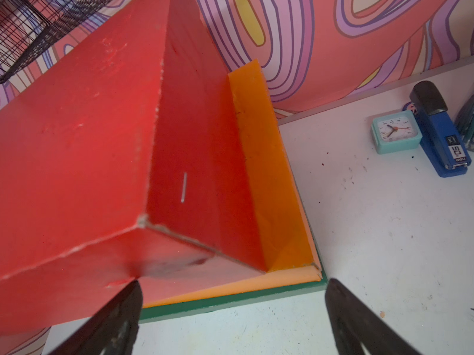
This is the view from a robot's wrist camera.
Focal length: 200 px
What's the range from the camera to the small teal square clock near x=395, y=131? about 365 millimeters
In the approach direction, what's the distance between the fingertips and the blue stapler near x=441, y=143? about 245 millimeters
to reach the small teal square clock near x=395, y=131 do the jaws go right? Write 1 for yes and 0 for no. 1
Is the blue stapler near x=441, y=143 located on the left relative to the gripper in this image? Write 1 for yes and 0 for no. 0
